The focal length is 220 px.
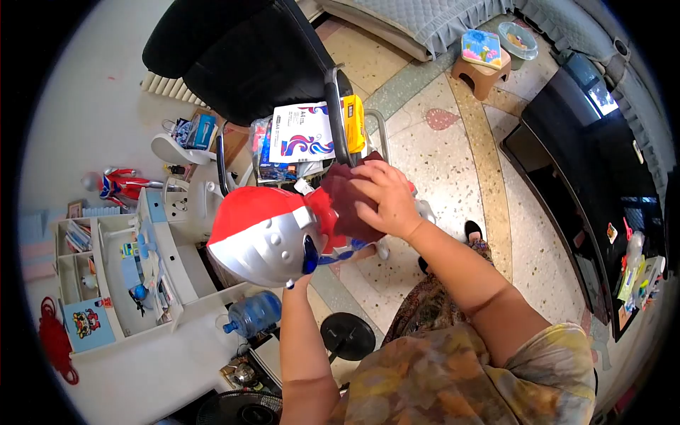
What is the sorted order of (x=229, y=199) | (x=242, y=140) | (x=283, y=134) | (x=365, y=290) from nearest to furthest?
(x=229, y=199) < (x=283, y=134) < (x=365, y=290) < (x=242, y=140)

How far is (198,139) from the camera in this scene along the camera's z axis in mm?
1157

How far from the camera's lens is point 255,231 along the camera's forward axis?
22.3cm

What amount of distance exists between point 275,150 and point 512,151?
1.108 meters

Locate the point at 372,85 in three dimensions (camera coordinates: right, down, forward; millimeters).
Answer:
(129, -849, 1169)

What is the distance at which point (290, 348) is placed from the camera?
0.991ft

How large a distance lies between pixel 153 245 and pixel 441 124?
1.801 metres

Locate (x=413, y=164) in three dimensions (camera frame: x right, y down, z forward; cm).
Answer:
(33.5, -30.3, 112.0)

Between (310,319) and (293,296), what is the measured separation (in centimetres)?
4.9

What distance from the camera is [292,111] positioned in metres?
0.752

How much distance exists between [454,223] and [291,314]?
38.27 inches

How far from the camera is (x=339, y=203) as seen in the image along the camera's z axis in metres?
0.335

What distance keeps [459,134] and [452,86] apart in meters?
0.322

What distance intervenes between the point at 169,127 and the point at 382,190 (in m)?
1.792

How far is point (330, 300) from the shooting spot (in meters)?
1.334

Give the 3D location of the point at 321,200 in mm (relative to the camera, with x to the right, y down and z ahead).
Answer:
(-54, -36, 384)

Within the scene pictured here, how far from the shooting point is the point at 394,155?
3.743ft

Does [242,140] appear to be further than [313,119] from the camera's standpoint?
Yes

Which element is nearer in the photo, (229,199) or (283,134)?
(229,199)

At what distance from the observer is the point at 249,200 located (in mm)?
242

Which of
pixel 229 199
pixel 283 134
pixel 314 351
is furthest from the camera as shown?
pixel 283 134

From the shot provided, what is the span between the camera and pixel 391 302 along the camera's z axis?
1.231 metres

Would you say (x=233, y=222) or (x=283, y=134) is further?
(x=283, y=134)
